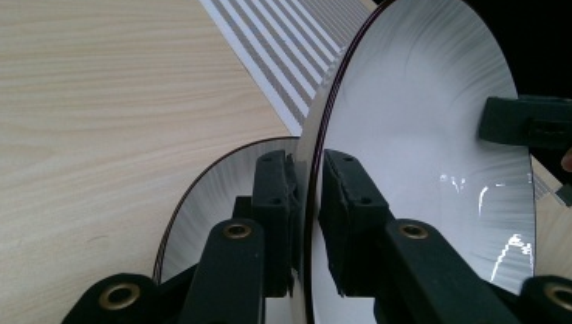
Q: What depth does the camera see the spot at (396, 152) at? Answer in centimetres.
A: 17.0
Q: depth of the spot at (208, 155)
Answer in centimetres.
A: 22.7
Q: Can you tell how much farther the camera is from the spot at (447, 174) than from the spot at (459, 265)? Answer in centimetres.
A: 12.6
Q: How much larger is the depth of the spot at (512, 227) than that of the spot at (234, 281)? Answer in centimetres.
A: 13.6
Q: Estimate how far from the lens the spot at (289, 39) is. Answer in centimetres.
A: 37.1
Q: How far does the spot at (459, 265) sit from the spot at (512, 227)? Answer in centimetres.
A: 16.4
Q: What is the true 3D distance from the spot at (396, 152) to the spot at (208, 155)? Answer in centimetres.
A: 12.2
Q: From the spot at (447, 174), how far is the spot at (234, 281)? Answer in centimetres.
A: 16.3
